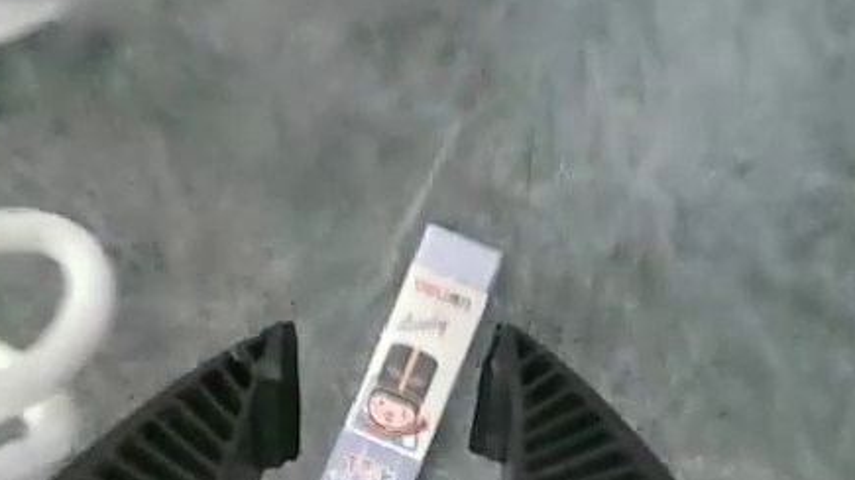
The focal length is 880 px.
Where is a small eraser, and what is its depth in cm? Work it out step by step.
Position in the image: (386, 435)
Opposite edges: (369, 369), (447, 401)
Span in pixels = sqrt((447 - 369)**2 + (401 - 369)**2) = 84 px
Real span ~ 1.6 cm
Distance = focal length * real span / span in pixels = 880 * 1.6 / 84 = 16.8 cm
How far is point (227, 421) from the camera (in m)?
0.11
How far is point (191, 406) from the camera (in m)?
0.12
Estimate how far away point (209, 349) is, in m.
0.19
